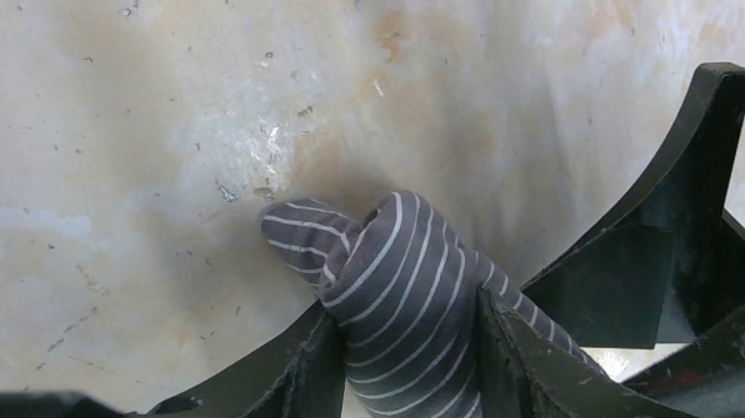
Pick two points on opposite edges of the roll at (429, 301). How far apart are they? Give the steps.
Physical size: about 5.0 cm
Edge pixels: (350, 384), (477, 252)
Size in pixels = sqrt((477 - 350)^2 + (384 - 252)^2) = 183 px
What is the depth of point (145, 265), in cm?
13.6
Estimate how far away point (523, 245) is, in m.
0.217
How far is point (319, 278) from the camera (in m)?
0.137
